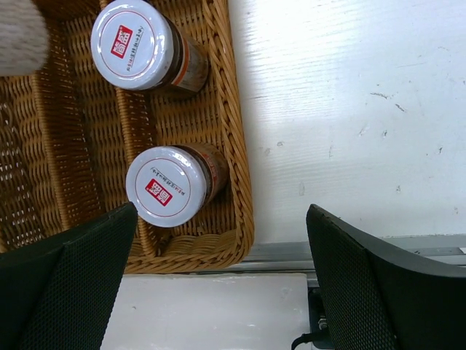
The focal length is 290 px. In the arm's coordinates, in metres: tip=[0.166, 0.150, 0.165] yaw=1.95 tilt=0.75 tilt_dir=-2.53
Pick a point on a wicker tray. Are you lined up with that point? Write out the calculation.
Wicker tray: at (73, 130)
Where the gripper would land if lowered straight down: (251, 179)
Offset right in the image ≈ -0.199 m
Offset up in the image ≈ 0.041 m
Image right, in the arm's axes = (cos(yaw), sin(yaw)) = (cos(1.95), sin(1.95)) = (-0.370, 0.929)
Image up, in the arm's axes = (-sin(yaw), cos(yaw)) = (-0.929, -0.370)
Move = offset right × image right + offset up × image up = -0.199 × (-0.370, 0.929) + 0.041 × (-0.929, -0.370) = (0.036, -0.200) m
Target = tip + move = (0.166, 0.150) + (0.036, -0.200) = (0.202, -0.050) m
Distance to move = √(0.036² + (-0.200)²) = 0.203 m
Lined up (within 0.02 m)? 0.203 ≥ 0.02, so no
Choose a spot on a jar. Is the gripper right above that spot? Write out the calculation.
Jar: at (172, 180)
Where the gripper would land if lowered straight down: (251, 179)
Offset right in the image ≈ -0.051 m
Offset up in the image ≈ 0.005 m
Image right, in the arm's axes = (cos(yaw), sin(yaw)) = (cos(1.95), sin(1.95)) = (-0.370, 0.929)
Image up, in the arm's axes = (-sin(yaw), cos(yaw)) = (-0.929, -0.370)
Move = offset right × image right + offset up × image up = -0.051 × (-0.370, 0.929) + 0.005 × (-0.929, -0.370) = (0.014, -0.049) m
Target = tip + move = (0.166, 0.150) + (0.014, -0.049) = (0.180, 0.101) m
Distance to move = √(0.014² + (-0.049)²) = 0.051 m
Lined up (within 0.02 m)? 0.051 ≥ 0.02, so no
